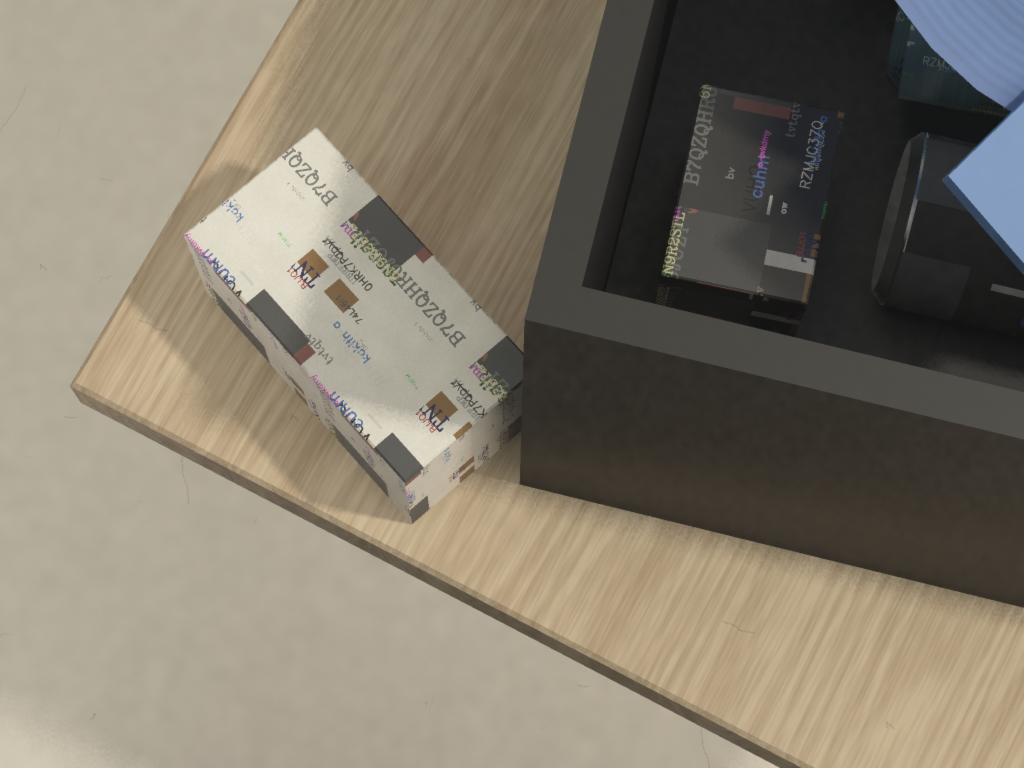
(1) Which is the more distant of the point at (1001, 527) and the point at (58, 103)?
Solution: the point at (58, 103)
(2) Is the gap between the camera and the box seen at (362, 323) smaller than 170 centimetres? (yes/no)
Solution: yes
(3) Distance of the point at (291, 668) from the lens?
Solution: 157 centimetres
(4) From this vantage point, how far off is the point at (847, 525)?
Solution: 85 centimetres
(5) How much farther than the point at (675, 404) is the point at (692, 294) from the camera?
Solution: 12 centimetres
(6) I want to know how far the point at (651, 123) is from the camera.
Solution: 95 centimetres
